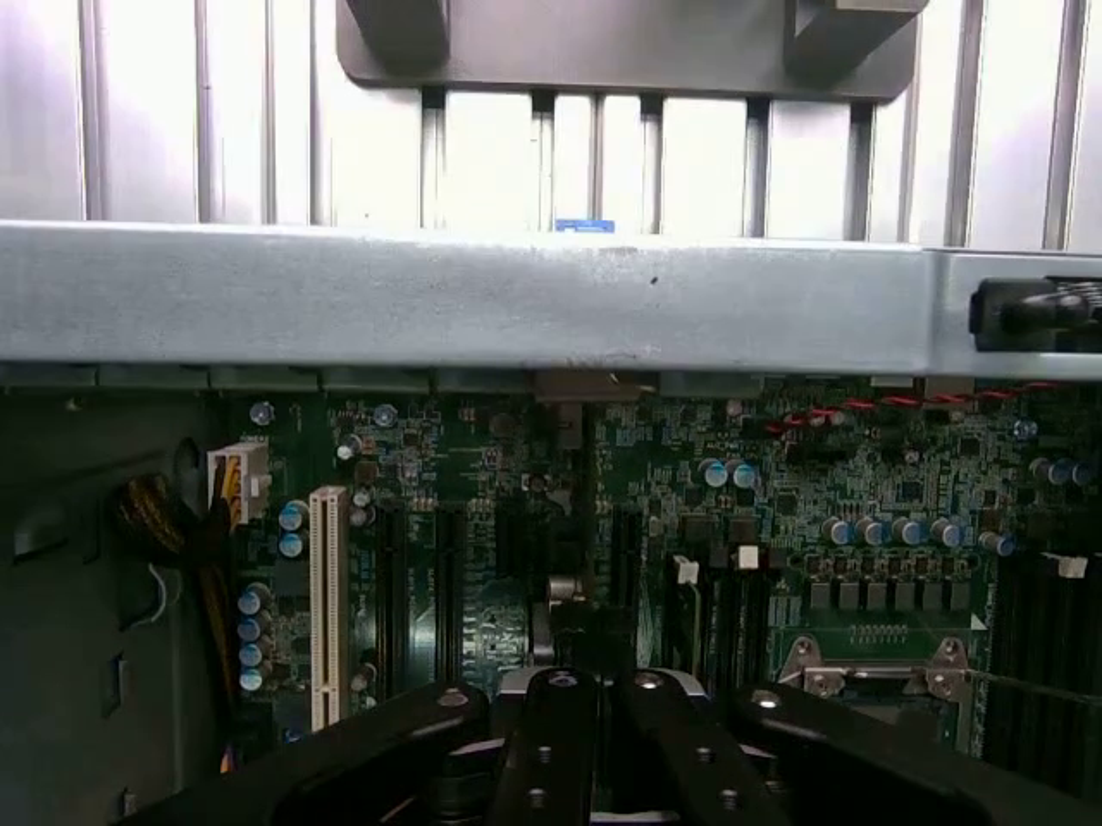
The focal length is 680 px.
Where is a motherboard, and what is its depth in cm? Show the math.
Pixel: (810, 534)
Edges: (234, 565), (997, 567)
Span in the image = sqrt((997 - 234)^2 + (567 - 565)^2) = 763 px
Real span: about 27.5 cm
Distance = focal length * real span / span in the image = 680 * 27.5 / 763 = 24.5 cm
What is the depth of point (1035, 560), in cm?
24.3
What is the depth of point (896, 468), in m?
0.243
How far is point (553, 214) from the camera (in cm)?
24.9
